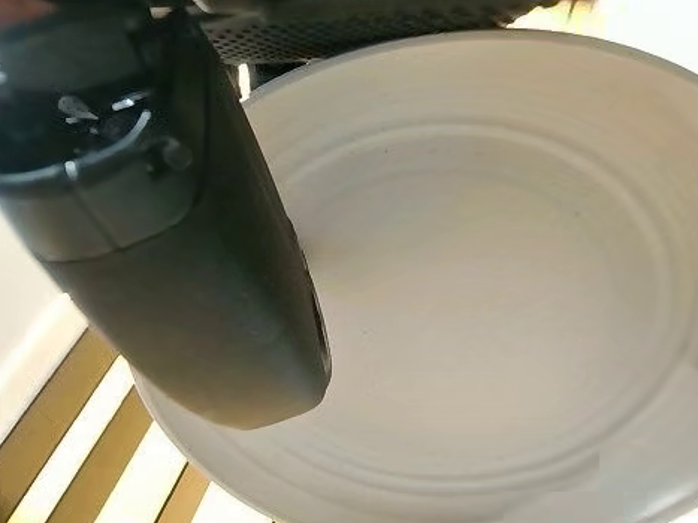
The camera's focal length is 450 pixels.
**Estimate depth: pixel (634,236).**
Its depth is about 15.1 cm.

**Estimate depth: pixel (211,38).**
Its depth is about 6.4 cm.

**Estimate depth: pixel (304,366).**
Its depth is about 8.3 cm.

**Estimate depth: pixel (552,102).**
Its depth is about 12.2 cm.

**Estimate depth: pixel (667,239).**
Its depth is about 15.0 cm.

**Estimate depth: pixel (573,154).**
Its depth is about 13.5 cm.

